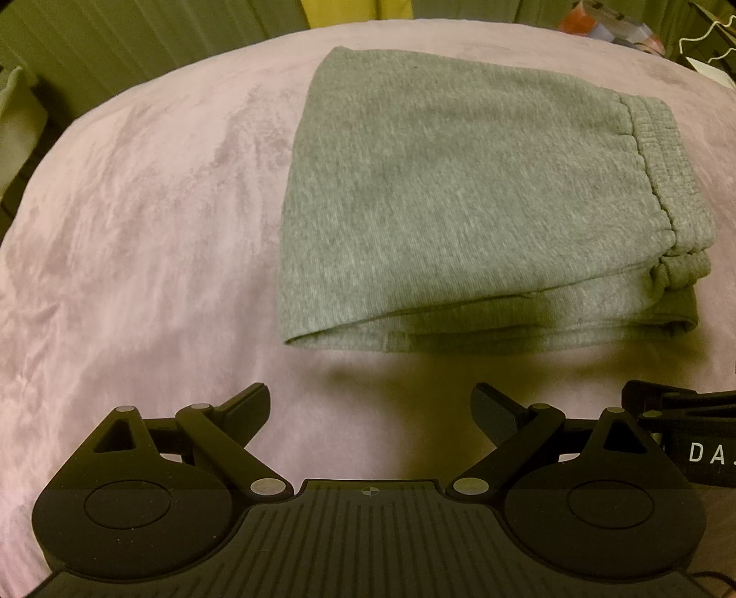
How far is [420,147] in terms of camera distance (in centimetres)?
21.3

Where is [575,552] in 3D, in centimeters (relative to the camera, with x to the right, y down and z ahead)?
(3.5, 4.2, 3.9)

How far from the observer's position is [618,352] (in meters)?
0.207

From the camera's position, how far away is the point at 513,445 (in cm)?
7.7

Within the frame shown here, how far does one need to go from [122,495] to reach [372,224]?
7.60 inches

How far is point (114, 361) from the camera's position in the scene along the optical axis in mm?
254

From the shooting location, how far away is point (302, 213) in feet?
0.713

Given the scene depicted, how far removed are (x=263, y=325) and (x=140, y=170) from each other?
25.6cm

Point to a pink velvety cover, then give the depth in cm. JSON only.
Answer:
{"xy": [137, 229], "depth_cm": 28.9}

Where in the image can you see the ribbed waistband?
(663, 183)

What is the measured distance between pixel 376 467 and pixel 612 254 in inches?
7.95

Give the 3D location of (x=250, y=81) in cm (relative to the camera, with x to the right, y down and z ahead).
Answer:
(-13.8, -26.1, 32.1)

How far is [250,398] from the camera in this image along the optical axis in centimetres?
11.9

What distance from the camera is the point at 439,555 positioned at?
0.045 m

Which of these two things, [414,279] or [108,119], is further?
[108,119]

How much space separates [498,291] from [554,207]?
0.272 feet

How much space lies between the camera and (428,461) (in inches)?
8.36

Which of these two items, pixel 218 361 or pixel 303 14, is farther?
pixel 303 14
